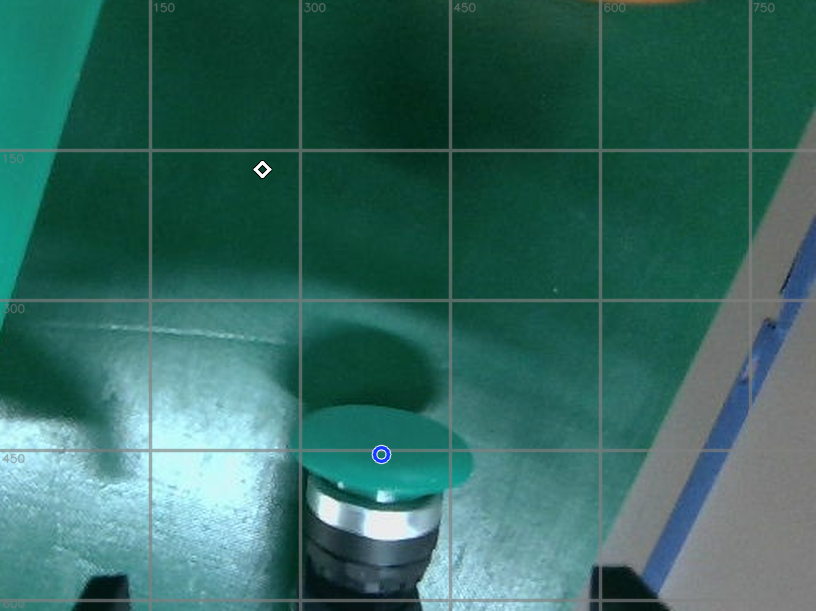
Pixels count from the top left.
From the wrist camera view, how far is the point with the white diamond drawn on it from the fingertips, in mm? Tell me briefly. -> approx 90 millimeters
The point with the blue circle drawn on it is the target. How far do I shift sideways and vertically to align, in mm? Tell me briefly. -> About 5 millimeters to the right and 29 millimeters up.
